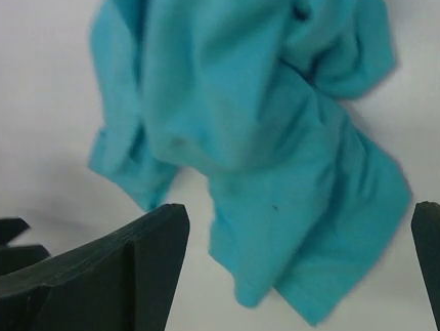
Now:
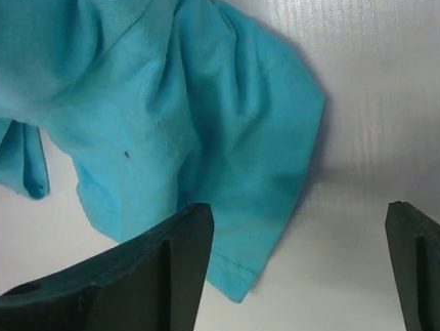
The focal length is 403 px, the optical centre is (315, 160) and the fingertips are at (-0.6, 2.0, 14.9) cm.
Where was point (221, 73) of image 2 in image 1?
[353, 171]
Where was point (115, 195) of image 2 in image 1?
[239, 233]
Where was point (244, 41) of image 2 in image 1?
[369, 156]
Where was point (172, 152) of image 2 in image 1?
[316, 212]
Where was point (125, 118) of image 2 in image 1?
[289, 186]
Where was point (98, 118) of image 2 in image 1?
[259, 182]
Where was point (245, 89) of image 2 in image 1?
[364, 182]
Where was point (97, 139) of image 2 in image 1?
[249, 194]
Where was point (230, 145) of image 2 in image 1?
[343, 214]
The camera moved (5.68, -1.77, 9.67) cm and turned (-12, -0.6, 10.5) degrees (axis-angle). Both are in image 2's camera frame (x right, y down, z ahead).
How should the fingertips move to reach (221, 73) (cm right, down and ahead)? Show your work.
Match in image 1: (353, 171)
Lens distortion: small
With the camera's turn undone = (353, 171) rotated by (12, 0.6, -10.5) degrees = (352, 78)
Shift in x = 352 - 221 = 131 px
Pixels from centre = 352 - 315 = 37 px
Depth = (focal length * move right - pixels from centre * move ahead) / shift = (403 * 5.68 - 37 * 9.67) / 131 = (2289.04 - 357.79) / 131 = 1931.25 / 131 = 14.7 cm
Right of the camera = (x - centre x) * depth / focal length = (221 - 315) * 14.7 / 403 = -3.4 cm
Down from the camera = (y - centre y) * depth / focal length = (73 - 160) * 14.7 / 403 = -3.2 cm
From the fingertips = (right, down, depth) - fingertips = (-3.4, -3.2, 14.7) - (-0.6, 2.0, 14.9) = (-2.8, -5.2, -0.2) cm
Between the fingers? no
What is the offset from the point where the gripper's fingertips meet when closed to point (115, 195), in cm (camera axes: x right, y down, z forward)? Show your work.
Match in image 1: (239, 233)
Lens distortion: small
With the camera's turn undone = (239, 233) rotated by (12, 0.6, -10.5) degrees = (251, 160)
Shift in x = 251 - 115 = 136 px
Pixels from centre = 251 - 315 = -64 px
Depth = (focal length * move right - pixels from centre * move ahead) / shift = (403 * 5.68 - (-64) * 9.67) / 136 = (2289.04 - (-618.88)) / 136 = 2907.92 / 136 = 21.4 cm
Right of the camera ≈ -10.8 cm
Down from the camera ≈ 1.9 cm
From the fingertips = (right, down, depth) - fingertips = (-10.8, 1.9, 21.4) - (-0.6, 2.0, 14.9) = (-10.2, -0.1, 6.5) cm
Between the fingers? no
